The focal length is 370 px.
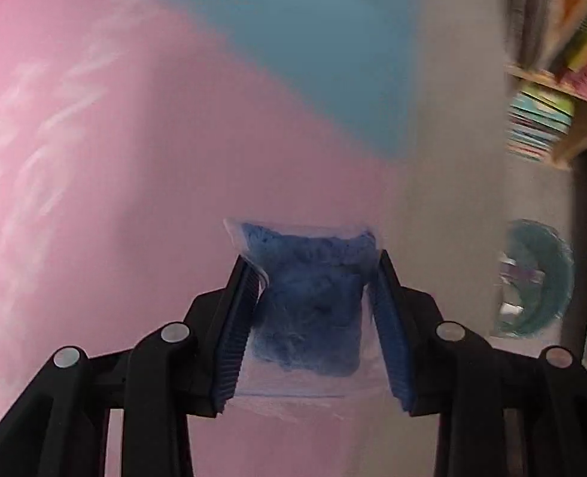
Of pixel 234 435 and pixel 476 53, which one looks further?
pixel 476 53

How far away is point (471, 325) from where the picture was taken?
0.566ft

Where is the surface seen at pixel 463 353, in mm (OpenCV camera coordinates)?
(35, 26, 70)

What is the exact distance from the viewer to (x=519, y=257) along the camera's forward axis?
0.782 metres

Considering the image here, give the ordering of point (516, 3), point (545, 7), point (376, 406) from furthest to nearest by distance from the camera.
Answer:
point (516, 3) > point (545, 7) > point (376, 406)

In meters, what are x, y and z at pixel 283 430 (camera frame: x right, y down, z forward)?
(-0.006, 0.098, 0.169)

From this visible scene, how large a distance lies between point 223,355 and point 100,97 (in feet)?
0.681

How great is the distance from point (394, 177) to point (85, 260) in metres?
0.180

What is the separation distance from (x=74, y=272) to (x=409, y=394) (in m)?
0.193

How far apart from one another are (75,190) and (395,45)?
8.62 inches

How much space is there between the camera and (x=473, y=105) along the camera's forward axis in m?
0.192

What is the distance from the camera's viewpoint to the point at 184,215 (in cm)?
19.0

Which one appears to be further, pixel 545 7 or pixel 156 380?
pixel 545 7

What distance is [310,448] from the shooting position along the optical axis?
0.166 metres

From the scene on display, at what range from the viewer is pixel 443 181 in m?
0.186

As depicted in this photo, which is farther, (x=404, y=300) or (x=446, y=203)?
(x=446, y=203)

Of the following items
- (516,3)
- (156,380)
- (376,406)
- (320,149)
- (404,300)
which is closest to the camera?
(156,380)

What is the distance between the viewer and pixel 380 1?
20.7 centimetres

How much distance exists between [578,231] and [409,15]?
106.1cm

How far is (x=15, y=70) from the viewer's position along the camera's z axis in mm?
222

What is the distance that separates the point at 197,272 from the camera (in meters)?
0.185

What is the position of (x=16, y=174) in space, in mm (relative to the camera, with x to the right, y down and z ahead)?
(-196, -35, 204)

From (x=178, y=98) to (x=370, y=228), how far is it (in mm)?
135
